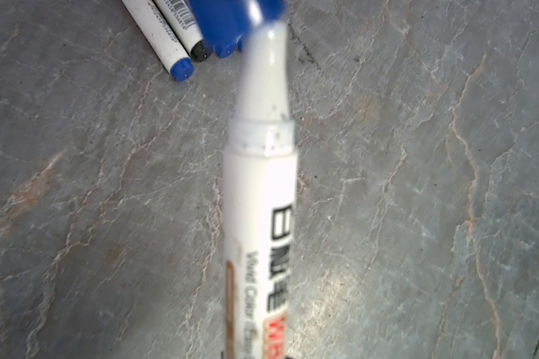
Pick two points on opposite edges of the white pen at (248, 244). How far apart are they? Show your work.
Actual size ≈ 1.2 cm
Opposite edges: (223, 243), (291, 246)
Size in pixels = √((291 - 223)² + (246 - 243)²) = 68 px
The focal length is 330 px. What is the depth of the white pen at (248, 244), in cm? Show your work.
Depth = focal length · actual size / size in pixels = 330 · 1.2 / 68 = 5.8 cm
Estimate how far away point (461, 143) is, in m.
0.24
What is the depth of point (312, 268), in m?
0.19
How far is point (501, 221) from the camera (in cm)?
23.4
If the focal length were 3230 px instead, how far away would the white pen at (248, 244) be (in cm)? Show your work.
Depth = focal length · actual size / size in pixels = 3230 · 1.2 / 68 = 57.0 cm
